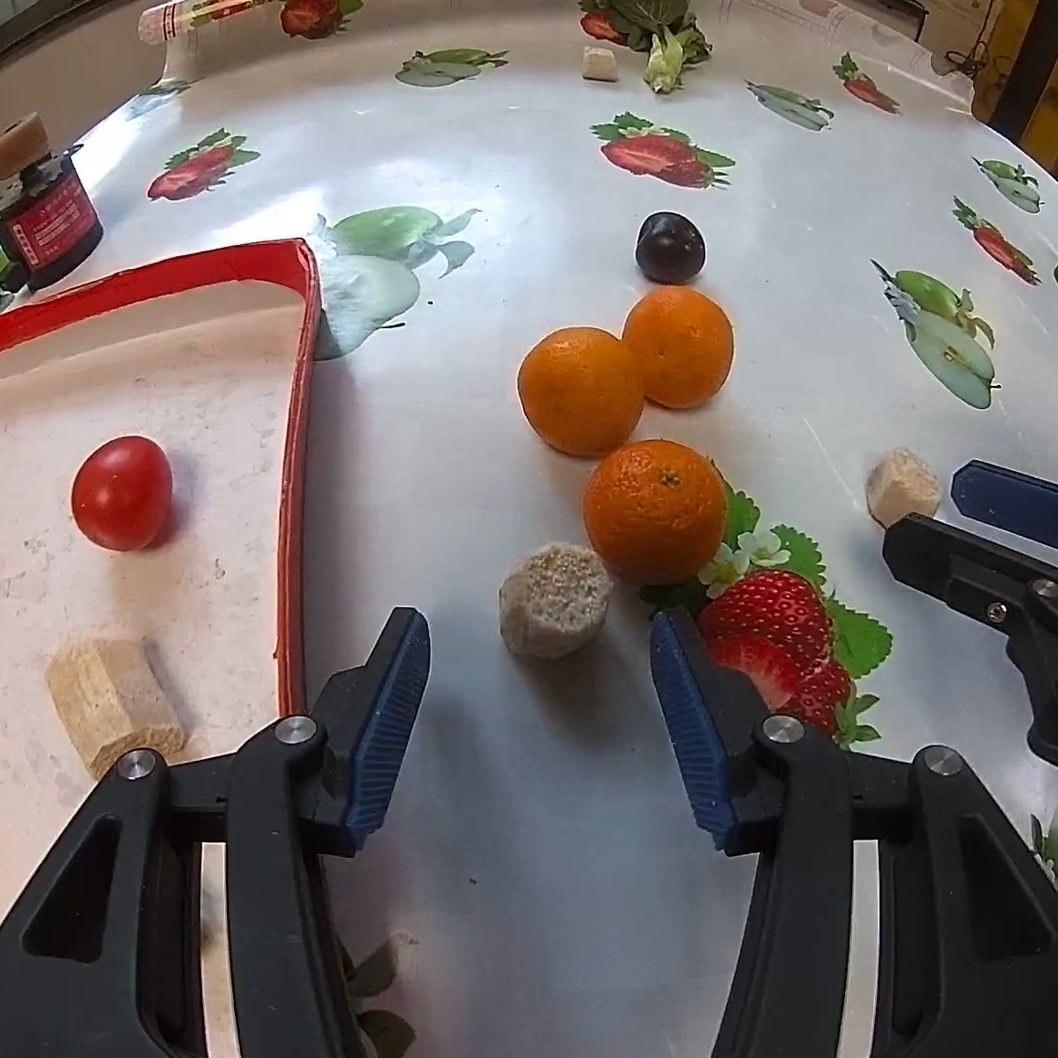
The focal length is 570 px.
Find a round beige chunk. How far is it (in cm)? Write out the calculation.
Pixel: (558, 608)
Endpoints: (497, 601), (610, 601)
Span in pixels = 610 - 497 = 113 px
True span ≈ 2.4 cm
Distance = focal length · true span / span in pixels = 570 · 2.4 / 113 = 12.1 cm
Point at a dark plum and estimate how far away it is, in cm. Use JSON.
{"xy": [669, 247], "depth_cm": 18.9}
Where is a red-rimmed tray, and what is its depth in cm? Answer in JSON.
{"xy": [297, 462], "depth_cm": 13.3}
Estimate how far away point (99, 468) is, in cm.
12.0
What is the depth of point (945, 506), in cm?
16.3
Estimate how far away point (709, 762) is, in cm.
7.5
